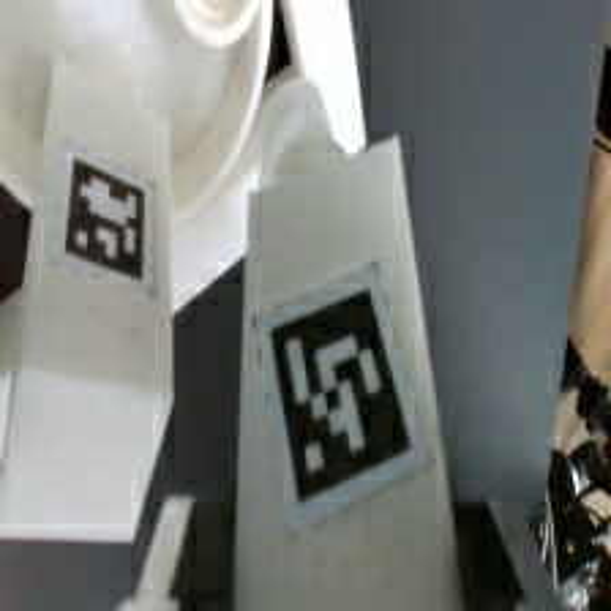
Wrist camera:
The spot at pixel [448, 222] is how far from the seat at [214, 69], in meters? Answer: Around 0.153 meters.
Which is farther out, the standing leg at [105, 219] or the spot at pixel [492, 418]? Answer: The spot at pixel [492, 418].
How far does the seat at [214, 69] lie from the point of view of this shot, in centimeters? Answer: Around 17.1 centimeters.
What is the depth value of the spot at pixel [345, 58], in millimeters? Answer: Around 166 millimeters.
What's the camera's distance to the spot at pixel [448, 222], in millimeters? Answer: Around 261 millimeters.
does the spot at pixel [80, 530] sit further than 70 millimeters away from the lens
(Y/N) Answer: Y.
